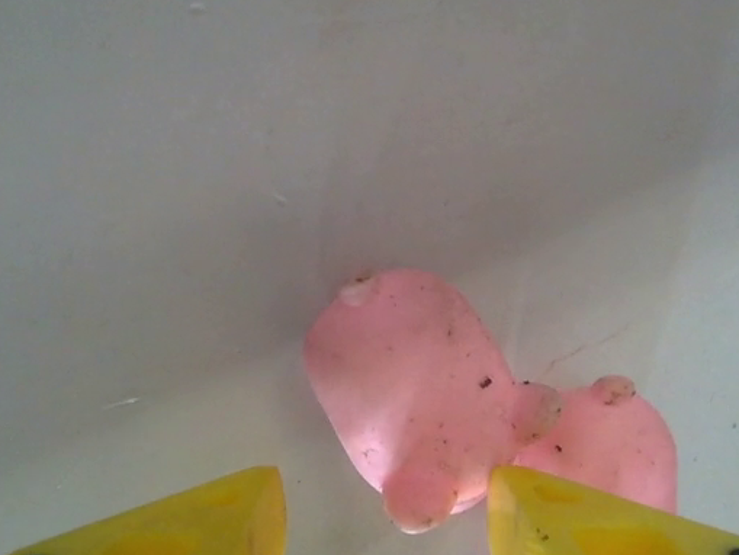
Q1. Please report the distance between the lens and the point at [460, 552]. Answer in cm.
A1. About 11.4 centimetres.

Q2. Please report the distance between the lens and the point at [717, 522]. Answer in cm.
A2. About 12.7 centimetres.

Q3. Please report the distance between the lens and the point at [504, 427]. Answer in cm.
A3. About 9.2 centimetres.

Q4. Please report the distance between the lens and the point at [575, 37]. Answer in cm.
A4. About 11.4 centimetres.

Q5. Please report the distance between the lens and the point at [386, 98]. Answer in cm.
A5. About 10.7 centimetres.

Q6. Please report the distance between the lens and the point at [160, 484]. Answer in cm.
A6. About 10.1 centimetres.

